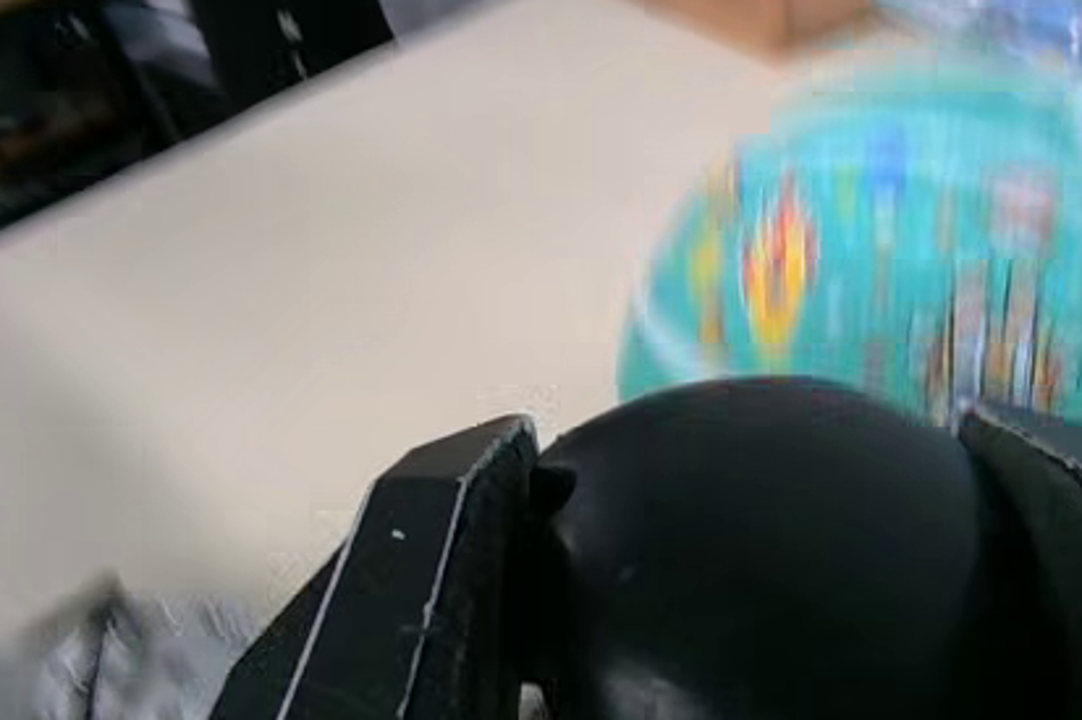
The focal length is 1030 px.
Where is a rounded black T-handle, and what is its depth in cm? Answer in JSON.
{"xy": [776, 661], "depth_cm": 7.0}
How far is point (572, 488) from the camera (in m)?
0.087
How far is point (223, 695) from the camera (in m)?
0.062
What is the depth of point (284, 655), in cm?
6.3
